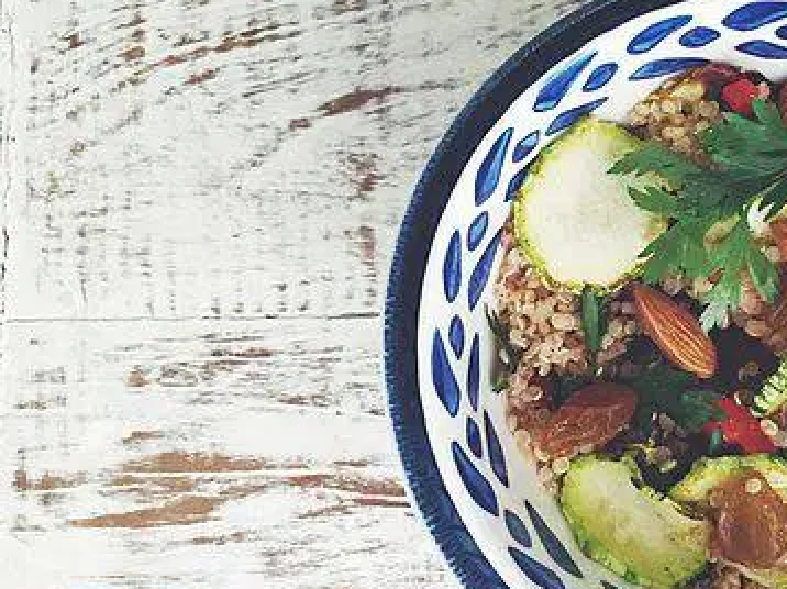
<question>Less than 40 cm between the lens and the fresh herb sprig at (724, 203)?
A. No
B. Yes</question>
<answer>A</answer>
